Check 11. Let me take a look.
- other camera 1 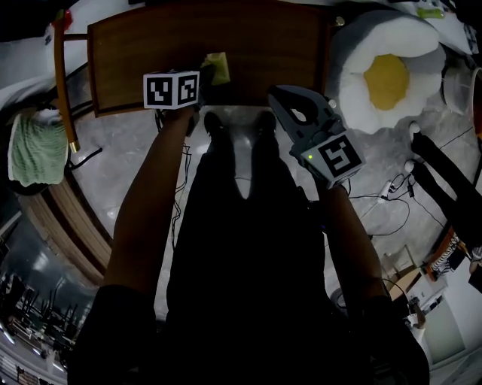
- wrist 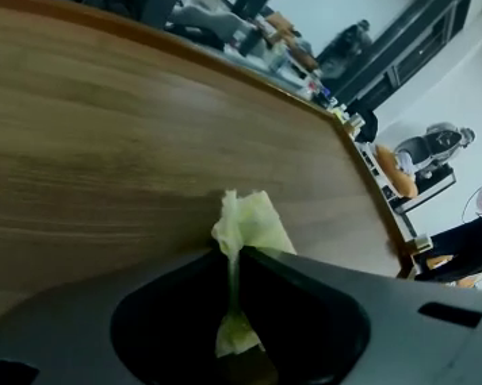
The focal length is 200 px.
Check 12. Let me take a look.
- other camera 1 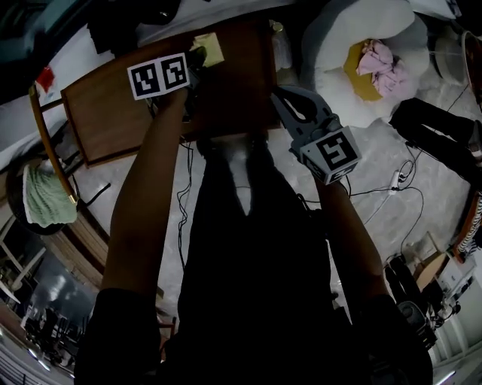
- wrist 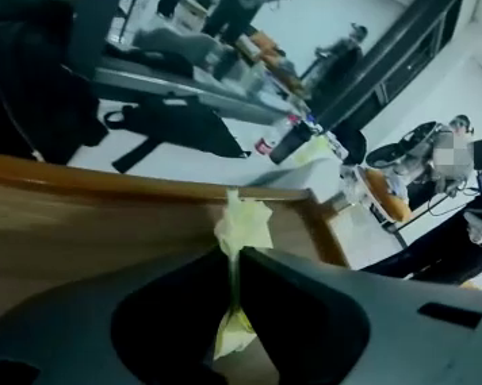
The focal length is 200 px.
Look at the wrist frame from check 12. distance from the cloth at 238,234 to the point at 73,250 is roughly 87 millimeters
